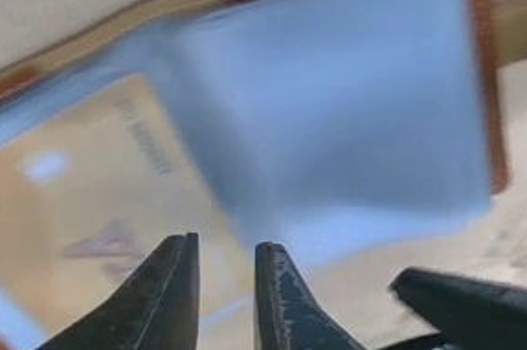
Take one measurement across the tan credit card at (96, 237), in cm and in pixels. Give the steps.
Physical span ≈ 5.4 cm
Endpoints: (4, 290), (200, 178)
Span in pixels = √((200 − 4)² + (290 − 178)²) = 226 px
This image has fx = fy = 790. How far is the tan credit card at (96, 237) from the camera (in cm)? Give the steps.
Distance = focal length × physical span / span in pixels = 790 × 5.4 / 226 = 18.9 cm
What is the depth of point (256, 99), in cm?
18.1
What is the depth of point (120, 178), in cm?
18.2
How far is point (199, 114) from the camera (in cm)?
17.9
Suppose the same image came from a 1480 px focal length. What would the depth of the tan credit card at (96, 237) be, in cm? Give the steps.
Distance = focal length × physical span / span in pixels = 1480 × 5.4 / 226 = 35.4 cm
